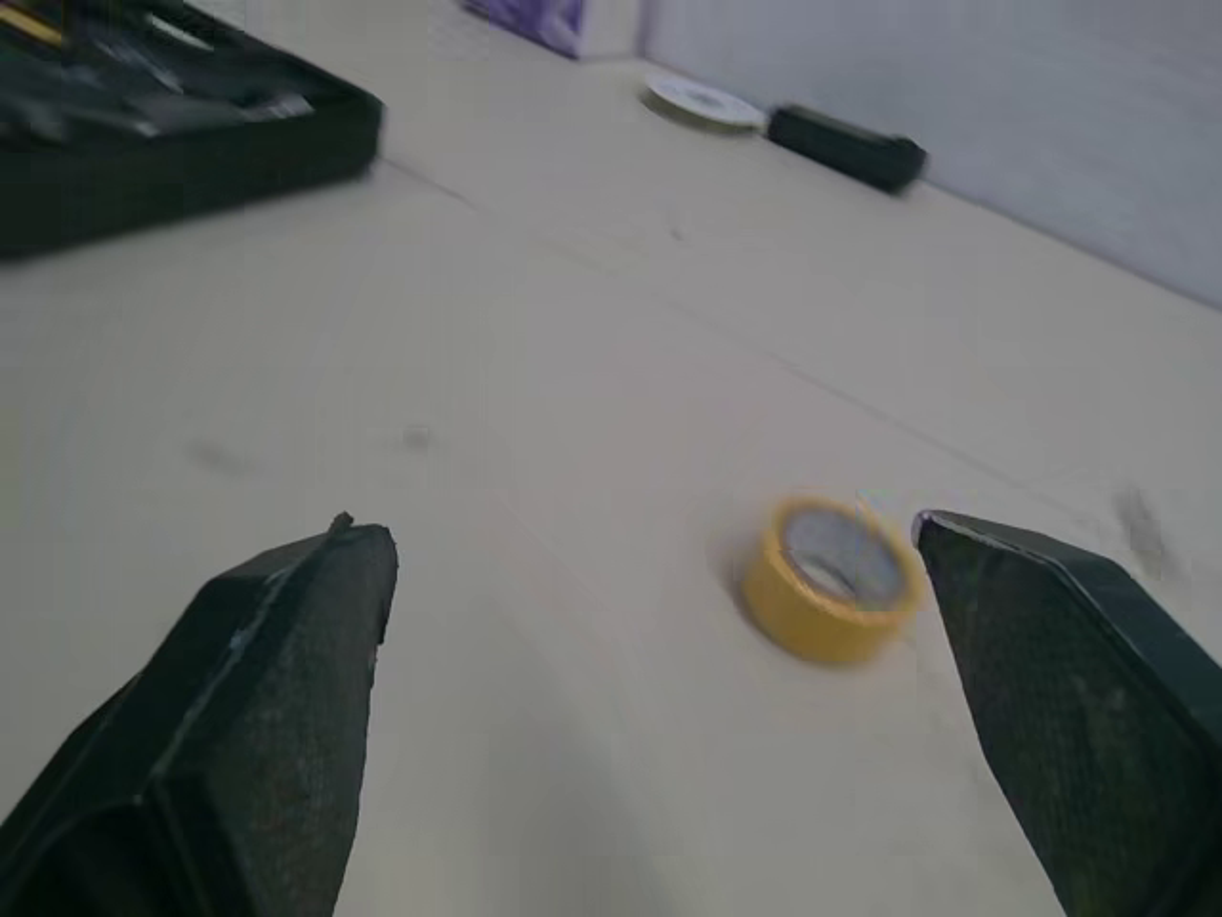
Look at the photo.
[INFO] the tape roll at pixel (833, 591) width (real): 1.6 inches
